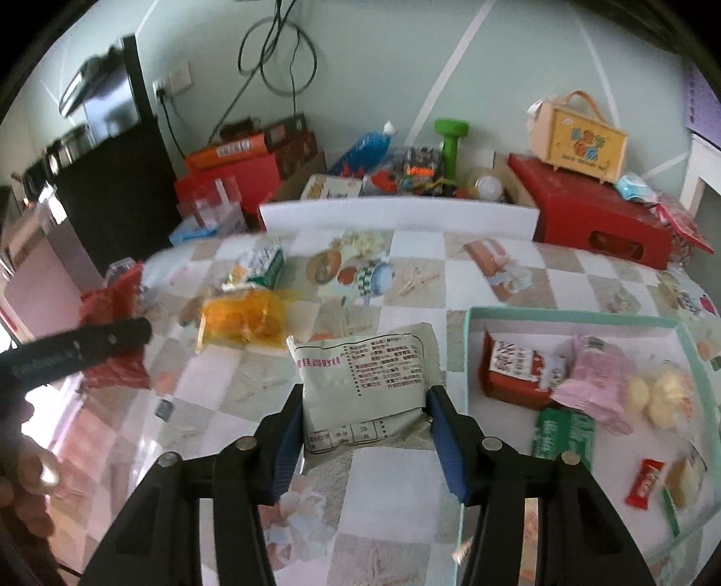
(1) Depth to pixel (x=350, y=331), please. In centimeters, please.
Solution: 25.1 cm
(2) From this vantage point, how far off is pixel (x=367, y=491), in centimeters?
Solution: 15.9 cm
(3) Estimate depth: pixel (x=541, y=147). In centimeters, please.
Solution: 39.6 cm
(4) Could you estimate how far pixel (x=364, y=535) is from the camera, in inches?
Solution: 5.4 in
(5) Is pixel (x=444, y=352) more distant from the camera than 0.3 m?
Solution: no
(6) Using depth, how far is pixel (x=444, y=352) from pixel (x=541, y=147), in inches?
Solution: 19.8 in
